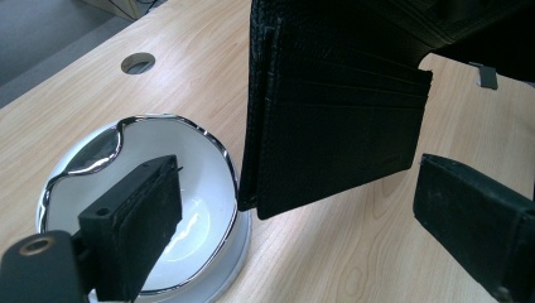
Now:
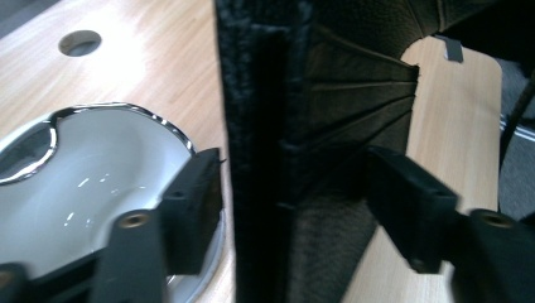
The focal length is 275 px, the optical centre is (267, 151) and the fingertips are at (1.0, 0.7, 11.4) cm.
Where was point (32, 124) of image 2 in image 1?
[103, 129]
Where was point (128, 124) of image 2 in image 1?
[175, 133]
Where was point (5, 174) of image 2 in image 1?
[81, 167]
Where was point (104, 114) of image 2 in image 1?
[157, 123]
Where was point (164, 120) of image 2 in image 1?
[206, 131]
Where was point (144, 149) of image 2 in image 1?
[186, 156]
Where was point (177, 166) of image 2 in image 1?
[211, 172]
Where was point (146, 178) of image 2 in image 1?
[186, 182]
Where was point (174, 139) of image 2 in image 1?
[212, 149]
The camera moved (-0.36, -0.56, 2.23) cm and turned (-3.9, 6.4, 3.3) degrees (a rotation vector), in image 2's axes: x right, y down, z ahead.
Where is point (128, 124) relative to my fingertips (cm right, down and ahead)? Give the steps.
Same point in image 1: (175, 133)
Lens distortion: small
With the camera's turn undone = (175, 133) rotated by (3.9, -6.4, -3.3) degrees = (137, 119)
Shift in x = 137 - 128 = 9 px, too small to triangulate
Depth by eye ≈ 19.0 cm
Right of the camera = (x - centre x) · depth / focal length = (128 - 267) · 19.0 / 275 = -9.6 cm
Down from the camera = (y - centre y) · depth / focal length = (124 - 151) · 19.0 / 275 = -1.9 cm
Offset = (right, down, depth) - fingertips = (-9.6, -1.9, 19.0) - (1.0, 0.7, 11.4) = (-10.6, -2.6, 7.6) cm
Would the fingertips close on that exact spot? no
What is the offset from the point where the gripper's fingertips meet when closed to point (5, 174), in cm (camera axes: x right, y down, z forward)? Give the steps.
Same point in image 1: (81, 167)
Lens distortion: small
With the camera's turn undone = (81, 167) rotated by (3.9, -6.4, -3.3) degrees = (34, 161)
Shift in x = 34 - 5 = 29 px
Pixels from centre = 34 - 267 = -233 px
Depth = (focal length · move right - pixels from centre · move ahead) / shift = (275 · (-0.36) - (-233) · 2.23) / 29 = (-99 - (-519.59)) / 29 = 420.59 / 29 = 14.5 cm
Right of the camera ≈ -14.0 cm
Down from the camera ≈ 1.2 cm
Offset = (right, down, depth) - fingertips = (-14.0, 1.2, 14.5) - (1.0, 0.7, 11.4) = (-15.0, 0.5, 3.1) cm
Would the fingertips close on that exact spot? no
